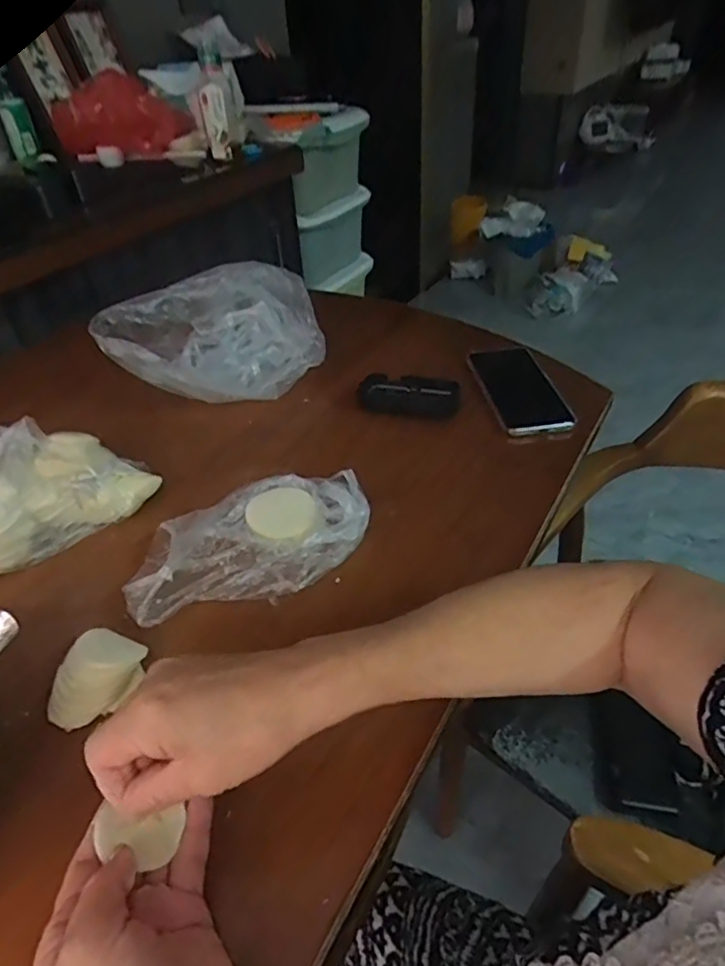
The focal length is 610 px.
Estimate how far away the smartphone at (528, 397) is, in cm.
68.0
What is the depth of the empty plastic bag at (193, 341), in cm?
67.0
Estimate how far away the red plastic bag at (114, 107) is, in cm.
113.1
